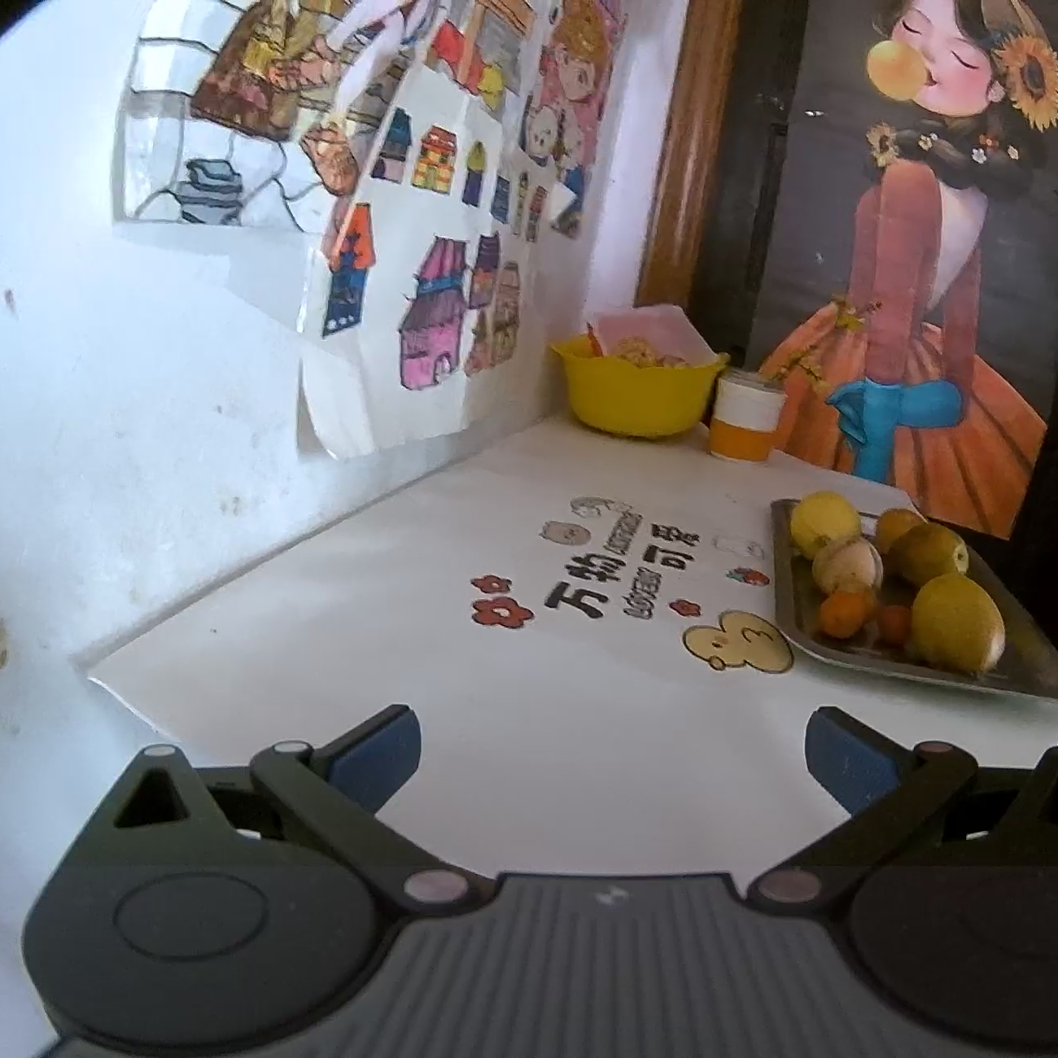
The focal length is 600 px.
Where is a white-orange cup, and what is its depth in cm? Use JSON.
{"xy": [745, 414], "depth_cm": 67.0}
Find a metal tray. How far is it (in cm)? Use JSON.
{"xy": [1024, 660], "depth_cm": 33.3}
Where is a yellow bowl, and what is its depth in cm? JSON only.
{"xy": [637, 390], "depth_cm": 64.3}
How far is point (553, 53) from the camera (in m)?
0.42
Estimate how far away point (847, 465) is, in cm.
101.3
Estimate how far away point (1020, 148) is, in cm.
70.4
